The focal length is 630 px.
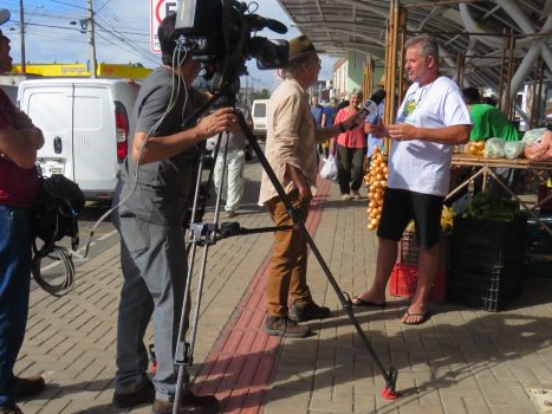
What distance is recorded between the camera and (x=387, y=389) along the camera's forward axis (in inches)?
137

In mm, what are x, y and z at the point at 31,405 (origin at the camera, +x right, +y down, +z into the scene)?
(-1331, 1077, 3434)

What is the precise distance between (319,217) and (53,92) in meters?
4.26

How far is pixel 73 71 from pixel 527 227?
39873 mm

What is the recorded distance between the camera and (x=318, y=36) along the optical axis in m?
23.0

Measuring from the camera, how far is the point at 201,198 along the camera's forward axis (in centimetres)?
317

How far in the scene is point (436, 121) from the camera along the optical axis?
439cm

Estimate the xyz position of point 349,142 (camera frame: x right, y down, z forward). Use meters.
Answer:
(1.30, -1.14, 11.18)

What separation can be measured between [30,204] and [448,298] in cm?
335

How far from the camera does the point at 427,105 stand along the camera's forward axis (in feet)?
14.5

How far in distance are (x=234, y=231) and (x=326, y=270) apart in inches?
24.9

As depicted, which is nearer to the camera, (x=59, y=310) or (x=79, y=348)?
(x=79, y=348)

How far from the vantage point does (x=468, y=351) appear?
4144 millimetres

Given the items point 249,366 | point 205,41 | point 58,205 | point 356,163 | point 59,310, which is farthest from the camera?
point 356,163

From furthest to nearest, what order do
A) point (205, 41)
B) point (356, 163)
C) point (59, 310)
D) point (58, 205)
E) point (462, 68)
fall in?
point (462, 68) > point (356, 163) > point (59, 310) > point (58, 205) > point (205, 41)

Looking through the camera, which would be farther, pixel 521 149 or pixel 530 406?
pixel 521 149

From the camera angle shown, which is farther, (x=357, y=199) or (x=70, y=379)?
(x=357, y=199)

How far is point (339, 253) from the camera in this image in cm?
693

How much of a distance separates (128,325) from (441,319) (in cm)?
246

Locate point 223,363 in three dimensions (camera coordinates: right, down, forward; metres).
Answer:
(-0.33, 0.99, 3.98)

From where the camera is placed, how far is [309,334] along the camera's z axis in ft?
14.4

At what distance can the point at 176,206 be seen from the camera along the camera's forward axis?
124 inches

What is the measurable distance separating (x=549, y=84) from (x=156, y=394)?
17.0m
